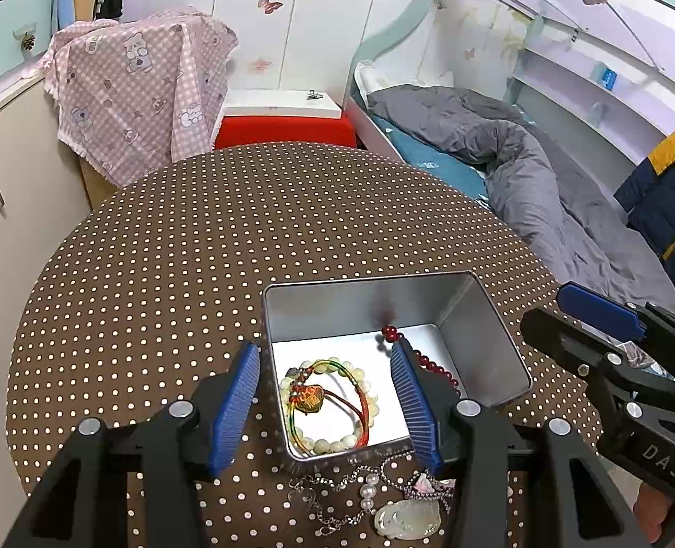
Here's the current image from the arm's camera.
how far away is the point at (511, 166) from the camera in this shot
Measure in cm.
93.0 centimetres.
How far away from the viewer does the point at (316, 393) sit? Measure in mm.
190 millimetres.
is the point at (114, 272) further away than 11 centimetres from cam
Yes.
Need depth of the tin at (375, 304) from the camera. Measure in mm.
209 millimetres.
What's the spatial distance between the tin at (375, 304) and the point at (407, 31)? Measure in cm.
178.6 centimetres.
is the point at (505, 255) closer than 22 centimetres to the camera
No.
